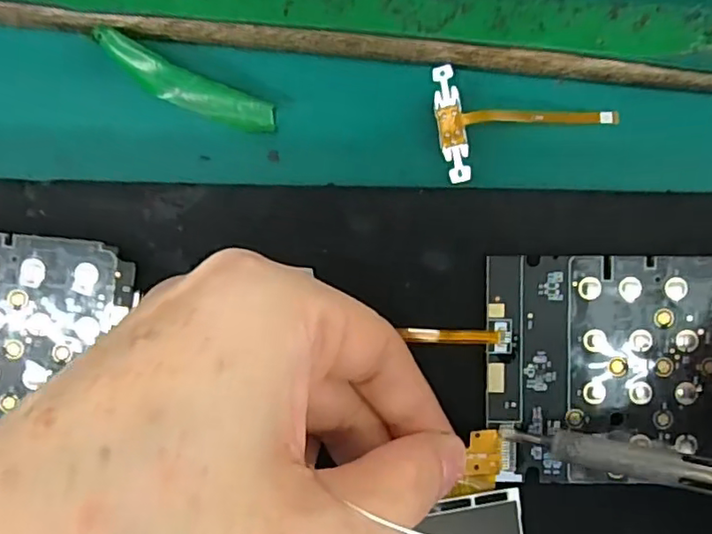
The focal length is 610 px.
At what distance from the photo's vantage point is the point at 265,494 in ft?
0.34

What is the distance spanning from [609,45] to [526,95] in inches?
1.08

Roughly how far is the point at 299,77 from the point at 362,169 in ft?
0.11

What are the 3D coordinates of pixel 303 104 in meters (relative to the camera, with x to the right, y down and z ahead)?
(-0.016, -0.051, 0.196)

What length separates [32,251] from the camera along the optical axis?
170mm

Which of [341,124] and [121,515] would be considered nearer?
[121,515]

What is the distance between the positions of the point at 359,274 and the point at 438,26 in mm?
74

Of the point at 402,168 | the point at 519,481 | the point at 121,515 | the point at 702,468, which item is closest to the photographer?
the point at 121,515

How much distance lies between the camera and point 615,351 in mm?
158

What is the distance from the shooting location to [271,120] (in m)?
0.20

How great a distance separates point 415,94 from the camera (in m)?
0.19

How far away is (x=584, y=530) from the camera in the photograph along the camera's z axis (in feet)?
0.54

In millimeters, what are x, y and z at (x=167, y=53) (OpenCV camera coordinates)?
(-57, -65, 195)

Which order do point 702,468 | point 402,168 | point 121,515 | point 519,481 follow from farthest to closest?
point 402,168
point 519,481
point 702,468
point 121,515

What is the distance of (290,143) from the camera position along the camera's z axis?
0.645ft

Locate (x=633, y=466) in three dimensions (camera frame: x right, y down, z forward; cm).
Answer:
(6.4, 4.6, 13.4)

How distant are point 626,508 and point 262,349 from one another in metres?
0.12

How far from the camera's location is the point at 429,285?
0.17 meters

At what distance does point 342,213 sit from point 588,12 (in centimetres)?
9.1

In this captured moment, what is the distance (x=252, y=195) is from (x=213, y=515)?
0.309 feet

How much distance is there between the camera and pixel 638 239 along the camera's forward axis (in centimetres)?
16.1

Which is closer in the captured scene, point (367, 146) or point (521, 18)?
point (521, 18)

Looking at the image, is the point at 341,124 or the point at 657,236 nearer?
the point at 657,236
